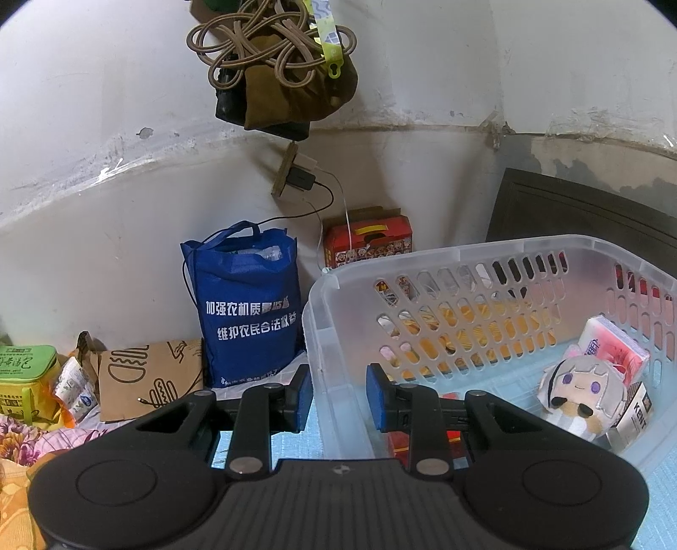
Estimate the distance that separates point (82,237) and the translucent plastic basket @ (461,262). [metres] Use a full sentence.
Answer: The distance from point (82,237) to the translucent plastic basket @ (461,262) is 0.796 m.
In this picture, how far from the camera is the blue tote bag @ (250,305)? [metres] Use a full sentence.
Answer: The distance between the lens and the blue tote bag @ (250,305) is 0.668 m.
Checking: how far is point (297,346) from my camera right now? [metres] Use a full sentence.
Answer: Looking through the camera, point (297,346) is about 0.786 m away.
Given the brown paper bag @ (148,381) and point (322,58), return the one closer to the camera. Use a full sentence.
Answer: Depth-wise, of the brown paper bag @ (148,381) and point (322,58), the nearer is point (322,58).
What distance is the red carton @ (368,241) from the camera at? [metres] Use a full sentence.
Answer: In this image, the depth of the red carton @ (368,241) is roughly 0.861 m.
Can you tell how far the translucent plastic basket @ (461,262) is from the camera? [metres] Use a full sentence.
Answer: The depth at the translucent plastic basket @ (461,262) is 0.221 m.
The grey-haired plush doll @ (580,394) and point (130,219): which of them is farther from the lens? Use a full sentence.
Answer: Measured from the camera, the farther of the grey-haired plush doll @ (580,394) and point (130,219) is point (130,219).
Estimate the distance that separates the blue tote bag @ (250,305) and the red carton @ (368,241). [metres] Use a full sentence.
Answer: Measured in 3D, the distance from the blue tote bag @ (250,305) to the red carton @ (368,241) is 0.378 m.
